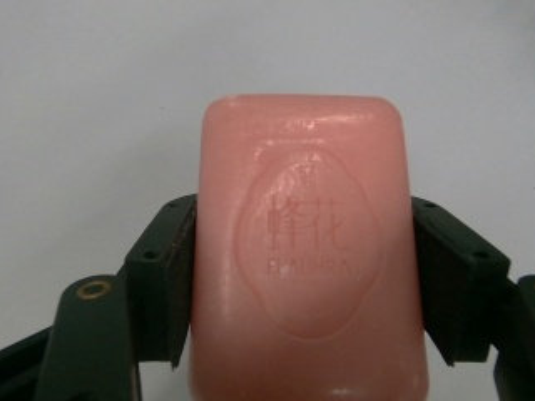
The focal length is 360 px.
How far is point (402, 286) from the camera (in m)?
0.079
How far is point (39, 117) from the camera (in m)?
0.164
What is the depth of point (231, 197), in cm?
8.2
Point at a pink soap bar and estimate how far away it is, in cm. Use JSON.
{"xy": [306, 329], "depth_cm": 7.6}
